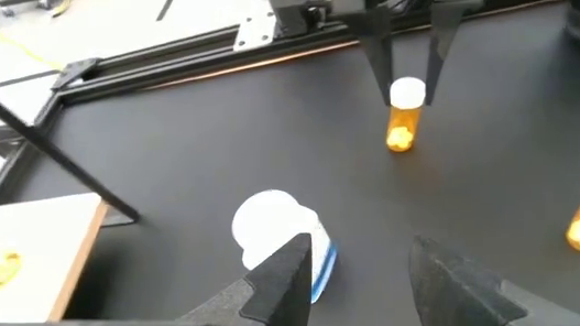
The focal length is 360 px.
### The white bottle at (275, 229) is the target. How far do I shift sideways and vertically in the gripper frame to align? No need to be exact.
left by 0.04 meters, down by 0.04 meters

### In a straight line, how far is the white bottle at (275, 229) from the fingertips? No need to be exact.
0.11 meters

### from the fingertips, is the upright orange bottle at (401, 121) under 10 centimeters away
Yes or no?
no

